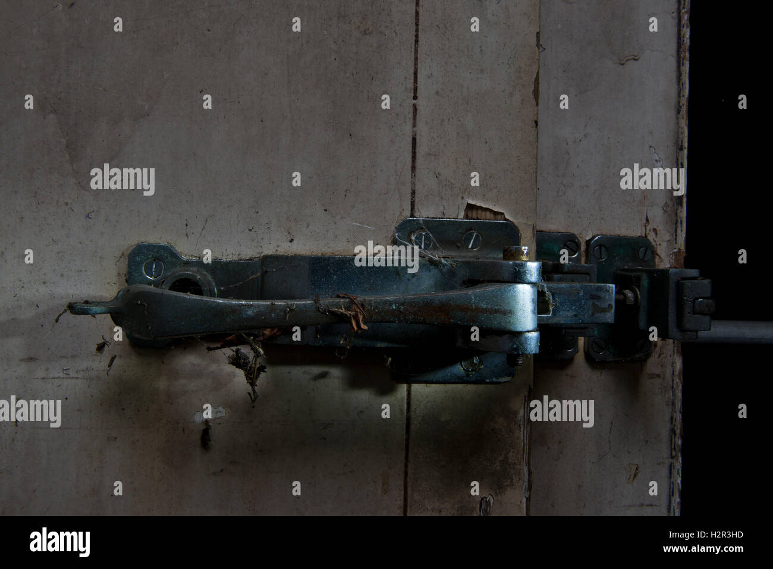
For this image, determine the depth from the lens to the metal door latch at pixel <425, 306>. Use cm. 25.7 centimetres
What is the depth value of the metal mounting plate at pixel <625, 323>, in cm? 32.4 centimetres
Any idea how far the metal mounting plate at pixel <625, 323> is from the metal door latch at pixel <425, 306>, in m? 0.133 metres
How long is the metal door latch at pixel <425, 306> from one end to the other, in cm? 30.3 centimetres
